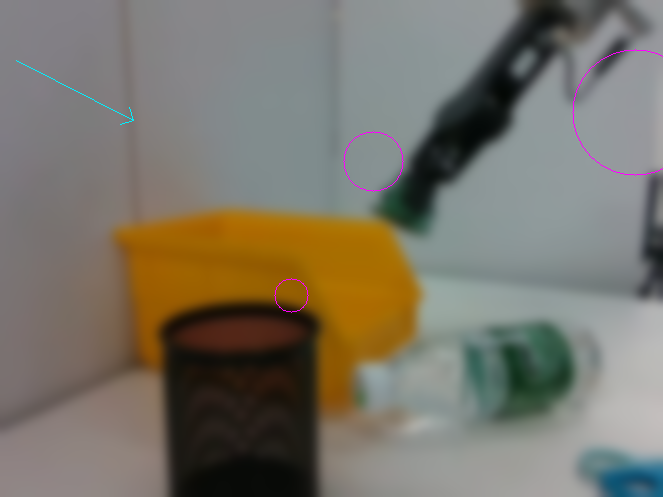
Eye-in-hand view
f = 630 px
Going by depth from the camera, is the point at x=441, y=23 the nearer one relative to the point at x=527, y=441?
no
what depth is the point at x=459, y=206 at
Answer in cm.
84.6 centimetres
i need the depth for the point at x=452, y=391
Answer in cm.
42.3 centimetres
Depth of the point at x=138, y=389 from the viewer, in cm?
50.7 centimetres
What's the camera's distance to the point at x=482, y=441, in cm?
41.8 centimetres
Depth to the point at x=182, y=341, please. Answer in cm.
34.4 centimetres
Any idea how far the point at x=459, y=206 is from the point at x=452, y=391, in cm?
46.0 centimetres
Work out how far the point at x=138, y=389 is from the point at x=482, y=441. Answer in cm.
26.8 centimetres
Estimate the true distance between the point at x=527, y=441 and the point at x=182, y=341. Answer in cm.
23.6 centimetres
